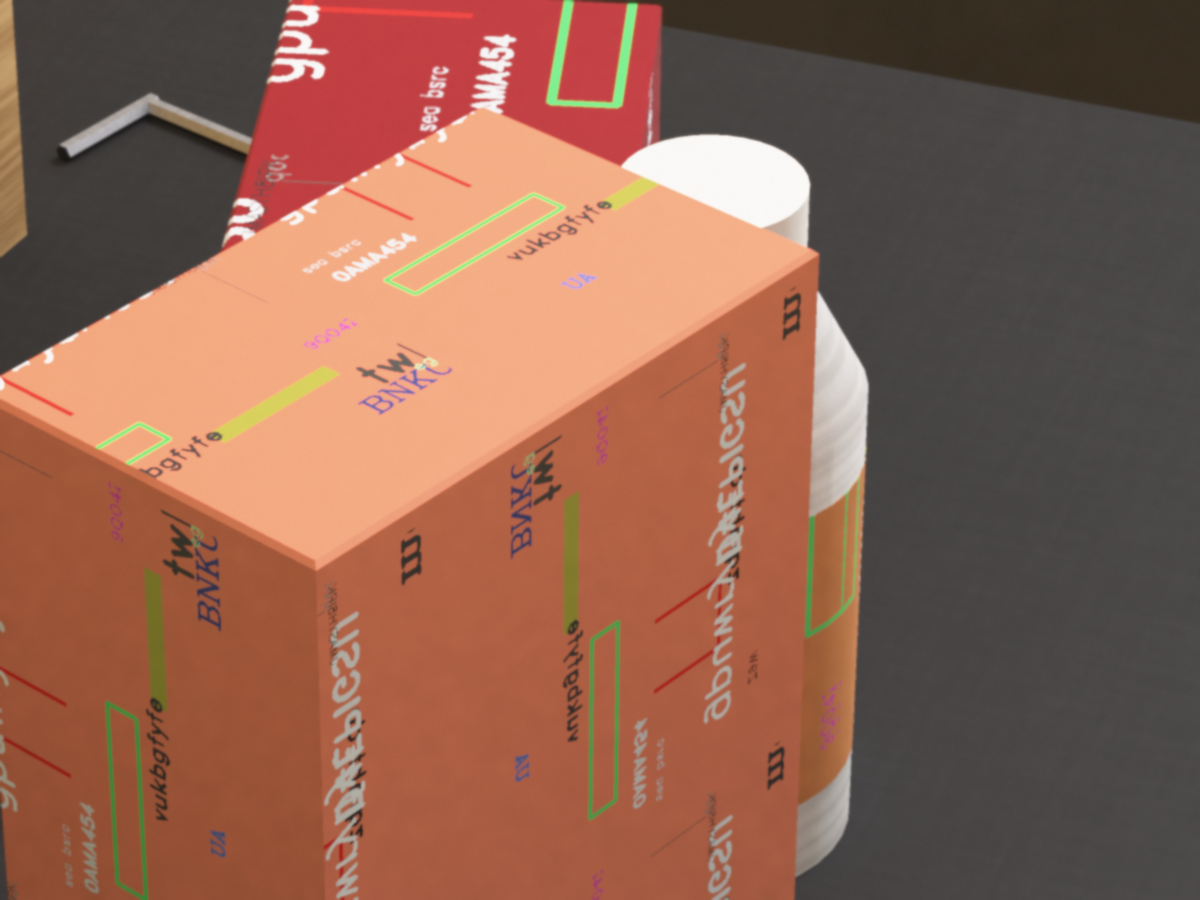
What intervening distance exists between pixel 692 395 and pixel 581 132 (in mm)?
213

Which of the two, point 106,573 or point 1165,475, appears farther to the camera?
point 1165,475

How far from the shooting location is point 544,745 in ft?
2.22

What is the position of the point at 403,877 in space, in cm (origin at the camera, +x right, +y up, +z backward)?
(-2.6, -5.7, -66.2)

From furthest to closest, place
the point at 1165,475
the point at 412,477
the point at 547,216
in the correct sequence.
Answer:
the point at 1165,475 → the point at 547,216 → the point at 412,477

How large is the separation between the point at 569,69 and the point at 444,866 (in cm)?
26.3

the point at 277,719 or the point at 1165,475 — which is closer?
the point at 277,719

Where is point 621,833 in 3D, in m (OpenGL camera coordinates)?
(0.003, -0.054, -0.702)

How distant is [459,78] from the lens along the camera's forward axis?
0.90 m

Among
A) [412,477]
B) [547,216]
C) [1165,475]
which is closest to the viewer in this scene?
[412,477]

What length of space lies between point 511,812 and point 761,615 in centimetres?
5.5

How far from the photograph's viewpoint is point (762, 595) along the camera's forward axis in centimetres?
70.8

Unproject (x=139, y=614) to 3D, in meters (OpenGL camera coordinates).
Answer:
(-0.061, -0.022, -0.650)

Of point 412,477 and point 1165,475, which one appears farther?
point 1165,475

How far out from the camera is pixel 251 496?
63.3cm

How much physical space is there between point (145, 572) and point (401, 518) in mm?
38

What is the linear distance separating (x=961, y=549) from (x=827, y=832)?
9.4 cm

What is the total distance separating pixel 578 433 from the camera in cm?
65.5

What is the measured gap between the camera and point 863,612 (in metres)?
0.88

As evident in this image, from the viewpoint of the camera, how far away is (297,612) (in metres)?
0.63

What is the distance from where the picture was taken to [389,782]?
2.137 feet

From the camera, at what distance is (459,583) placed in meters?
0.65

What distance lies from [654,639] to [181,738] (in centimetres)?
7.3
